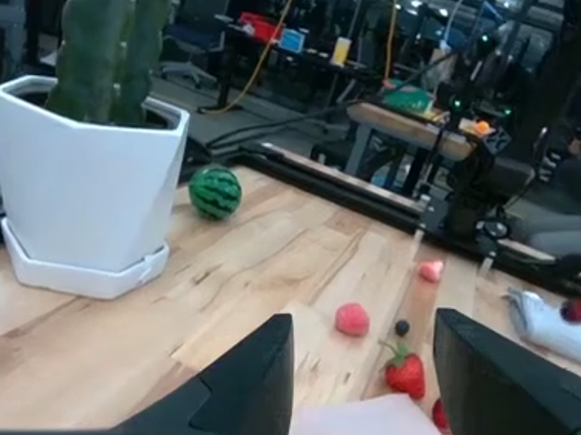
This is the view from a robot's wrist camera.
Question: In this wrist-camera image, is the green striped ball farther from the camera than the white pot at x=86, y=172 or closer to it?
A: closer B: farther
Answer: B

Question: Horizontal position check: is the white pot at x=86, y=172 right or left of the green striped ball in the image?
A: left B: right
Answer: A

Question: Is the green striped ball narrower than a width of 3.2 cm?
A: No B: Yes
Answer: A

